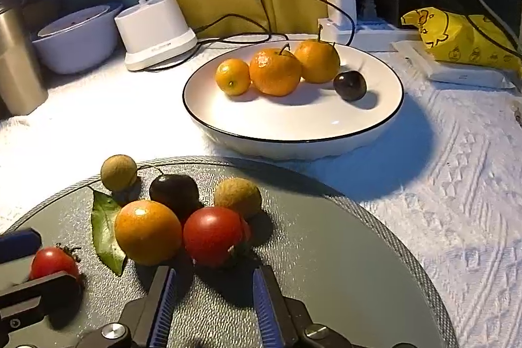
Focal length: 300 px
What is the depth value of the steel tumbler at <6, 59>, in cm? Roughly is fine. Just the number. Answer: 29
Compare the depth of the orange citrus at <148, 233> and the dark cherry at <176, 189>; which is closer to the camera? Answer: orange citrus
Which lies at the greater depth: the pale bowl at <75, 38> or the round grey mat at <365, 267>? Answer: pale bowl
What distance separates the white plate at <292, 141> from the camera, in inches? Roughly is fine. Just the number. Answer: 7
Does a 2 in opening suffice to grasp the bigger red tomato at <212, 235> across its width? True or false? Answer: True.
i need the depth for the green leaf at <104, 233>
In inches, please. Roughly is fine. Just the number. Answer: 7
